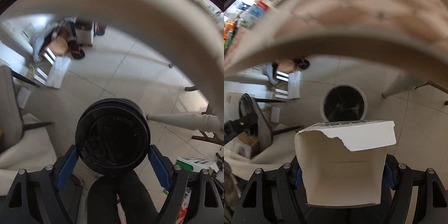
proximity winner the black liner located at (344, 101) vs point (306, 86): the black liner located at (344, 101)
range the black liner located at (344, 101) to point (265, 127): 21.3 inches
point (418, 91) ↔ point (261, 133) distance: 45.0 inches
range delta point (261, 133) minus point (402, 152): -6.3 inches
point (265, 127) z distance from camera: 20.8 inches
